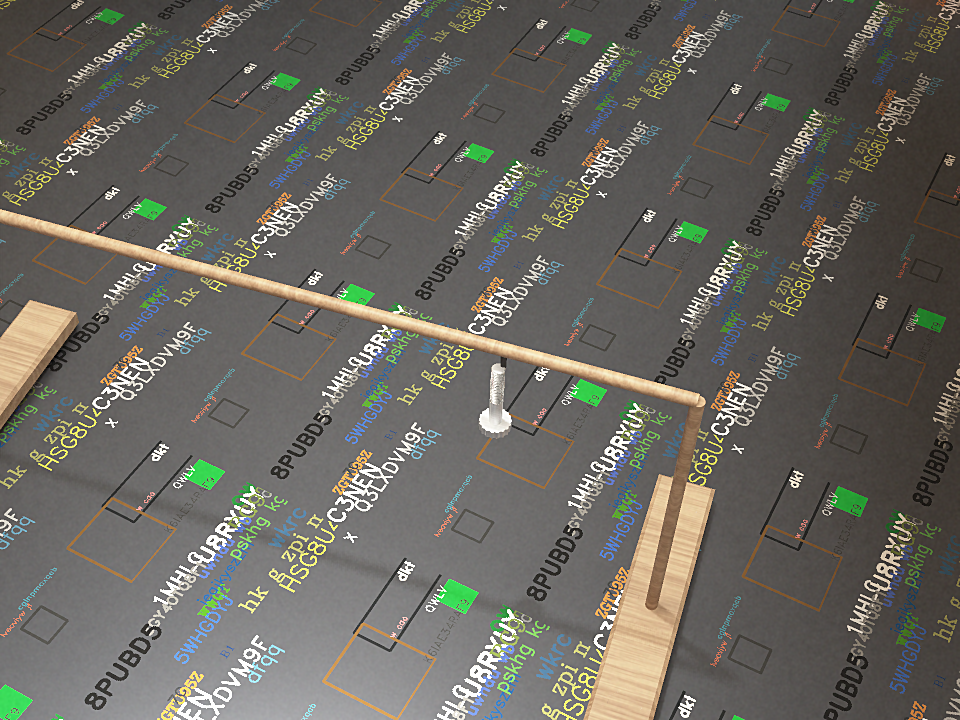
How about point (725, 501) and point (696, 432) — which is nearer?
point (696, 432)

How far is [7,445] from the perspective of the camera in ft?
2.400

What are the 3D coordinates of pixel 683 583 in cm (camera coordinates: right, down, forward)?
(10.0, 10.9, 67.2)

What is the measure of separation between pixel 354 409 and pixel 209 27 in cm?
37.6

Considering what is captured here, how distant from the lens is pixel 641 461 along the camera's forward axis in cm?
73.7

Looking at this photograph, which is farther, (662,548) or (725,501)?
(725,501)

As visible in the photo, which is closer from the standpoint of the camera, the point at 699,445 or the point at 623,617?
the point at 623,617

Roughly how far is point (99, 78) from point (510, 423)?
49.7 centimetres

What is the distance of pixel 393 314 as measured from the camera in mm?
573

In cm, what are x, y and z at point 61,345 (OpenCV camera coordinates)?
(-23.7, -0.8, 77.7)

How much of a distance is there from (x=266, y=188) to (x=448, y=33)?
0.207 metres

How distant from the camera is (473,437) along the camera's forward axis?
2.443 feet

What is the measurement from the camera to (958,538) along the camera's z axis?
0.710 m

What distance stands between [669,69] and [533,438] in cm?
35.2

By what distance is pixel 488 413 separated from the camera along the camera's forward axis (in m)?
0.599

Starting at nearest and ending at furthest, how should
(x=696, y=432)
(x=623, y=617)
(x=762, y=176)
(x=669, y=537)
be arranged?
(x=696, y=432)
(x=669, y=537)
(x=623, y=617)
(x=762, y=176)

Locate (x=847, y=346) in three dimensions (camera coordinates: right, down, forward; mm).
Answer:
(213, -8, 798)

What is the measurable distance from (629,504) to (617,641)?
0.090 metres

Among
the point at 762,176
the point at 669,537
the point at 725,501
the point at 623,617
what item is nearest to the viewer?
the point at 669,537

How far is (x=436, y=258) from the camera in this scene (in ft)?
2.744

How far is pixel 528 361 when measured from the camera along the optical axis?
56.1 centimetres

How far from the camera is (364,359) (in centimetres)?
78.0

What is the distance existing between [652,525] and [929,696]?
0.502ft
